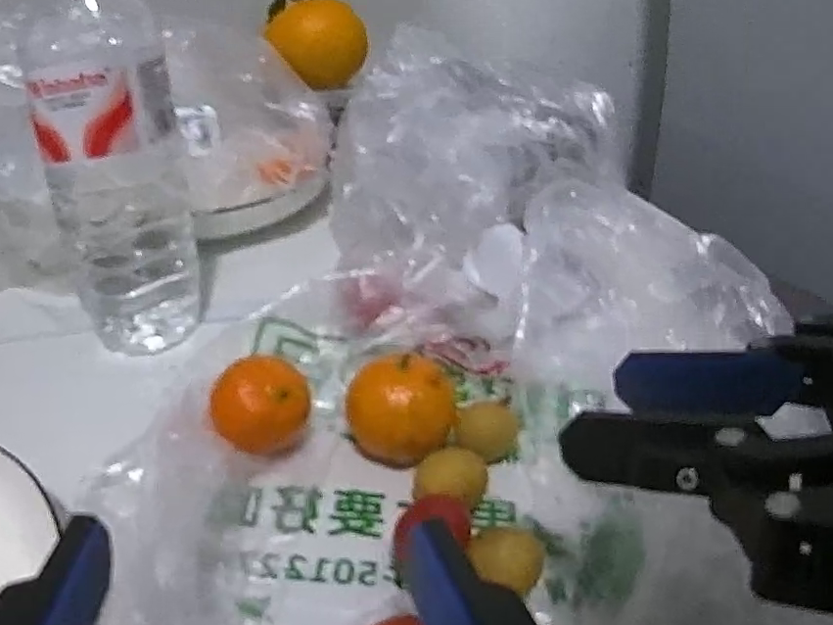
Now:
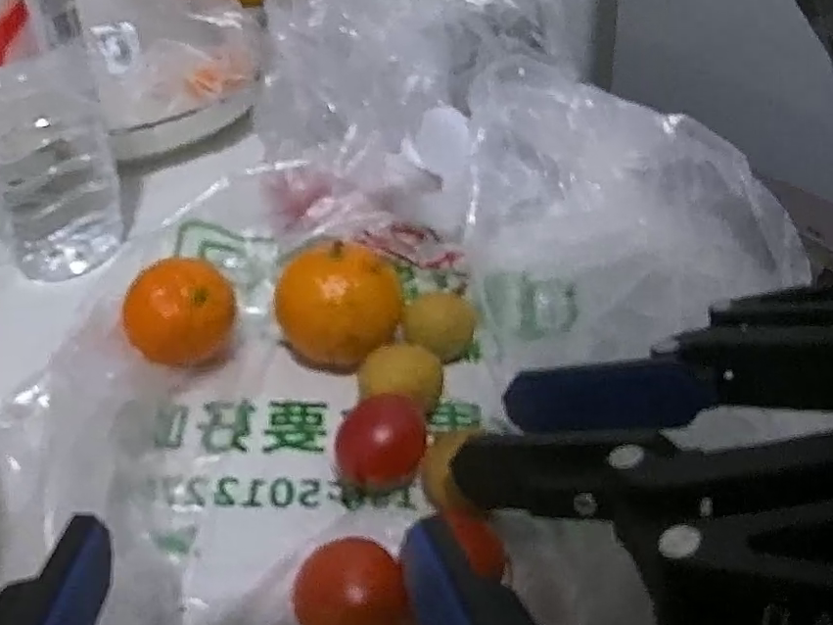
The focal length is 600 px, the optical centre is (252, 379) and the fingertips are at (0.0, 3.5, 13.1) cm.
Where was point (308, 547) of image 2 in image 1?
[366, 620]
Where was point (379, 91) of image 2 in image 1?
[446, 207]
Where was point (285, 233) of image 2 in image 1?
[355, 336]
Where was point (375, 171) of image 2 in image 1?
[439, 287]
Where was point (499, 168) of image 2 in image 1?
[547, 283]
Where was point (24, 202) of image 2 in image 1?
[108, 278]
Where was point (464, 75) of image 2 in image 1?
[521, 189]
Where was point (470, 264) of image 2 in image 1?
[515, 373]
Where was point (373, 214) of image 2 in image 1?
[435, 326]
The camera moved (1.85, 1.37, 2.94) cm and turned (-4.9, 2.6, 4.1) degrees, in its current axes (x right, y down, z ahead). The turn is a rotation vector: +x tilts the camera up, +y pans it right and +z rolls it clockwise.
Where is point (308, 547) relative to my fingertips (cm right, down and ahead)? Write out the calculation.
Match in image 1: (366, 620)
Lens distortion: too large to triangulate
Estimated depth ≈ 16.5 cm
Right of the camera ≈ 1.6 cm
Down from the camera ≈ 4.8 cm
From the fingertips = (right, down, depth) − fingertips = (1.6, 4.8, 16.5) − (0.0, 3.5, 13.1) = (1.6, 1.3, 3.4) cm
Between the fingers? no
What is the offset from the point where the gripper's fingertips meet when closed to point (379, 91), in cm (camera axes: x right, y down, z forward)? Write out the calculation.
Match in image 1: (446, 207)
Lens distortion: too large to triangulate
Estimated depth ≈ 23.0 cm
Right of the camera ≈ 5.4 cm
Down from the camera ≈ -12.2 cm
From the fingertips = (right, down, depth) − fingertips = (5.4, -12.2, 23.0) − (0.0, 3.5, 13.1) = (5.4, -15.7, 9.9) cm
Between the fingers? no
